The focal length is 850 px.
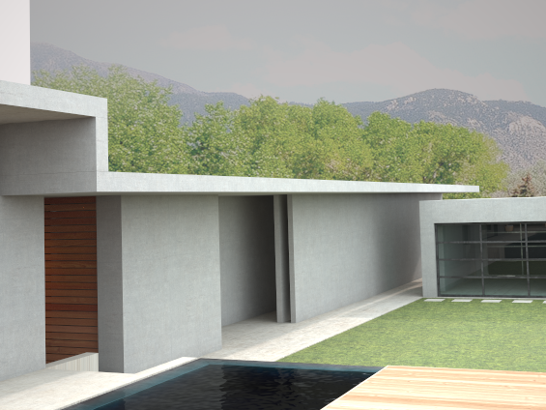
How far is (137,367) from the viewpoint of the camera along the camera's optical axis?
13.9 meters

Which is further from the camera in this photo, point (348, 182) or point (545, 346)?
point (348, 182)

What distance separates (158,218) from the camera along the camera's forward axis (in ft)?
47.9

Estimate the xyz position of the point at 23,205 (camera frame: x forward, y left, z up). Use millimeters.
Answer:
(11497, 3327, -1)

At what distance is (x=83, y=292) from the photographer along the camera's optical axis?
14198 millimetres

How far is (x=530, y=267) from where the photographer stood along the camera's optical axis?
78.0ft

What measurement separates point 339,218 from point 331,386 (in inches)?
513

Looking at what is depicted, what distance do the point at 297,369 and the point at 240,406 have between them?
202 centimetres

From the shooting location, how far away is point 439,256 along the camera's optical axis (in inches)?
977

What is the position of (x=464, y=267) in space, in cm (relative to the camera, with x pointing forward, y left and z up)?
(2452, -548, -178)

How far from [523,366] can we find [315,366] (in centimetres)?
442

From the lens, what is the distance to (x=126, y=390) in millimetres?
10311

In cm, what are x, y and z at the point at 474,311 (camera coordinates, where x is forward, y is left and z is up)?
(2128, -500, -263)

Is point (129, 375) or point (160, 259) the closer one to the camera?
point (129, 375)

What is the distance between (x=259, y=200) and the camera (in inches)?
860

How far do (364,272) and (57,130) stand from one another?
15371 mm

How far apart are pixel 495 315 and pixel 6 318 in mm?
12758

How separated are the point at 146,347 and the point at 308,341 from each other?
4096mm

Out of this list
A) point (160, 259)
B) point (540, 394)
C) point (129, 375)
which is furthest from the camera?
point (160, 259)

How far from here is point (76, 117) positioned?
1050 cm

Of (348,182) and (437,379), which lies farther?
(348,182)

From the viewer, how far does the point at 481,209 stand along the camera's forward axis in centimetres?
2413

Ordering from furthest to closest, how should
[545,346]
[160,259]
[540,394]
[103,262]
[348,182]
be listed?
1. [348,182]
2. [545,346]
3. [160,259]
4. [103,262]
5. [540,394]
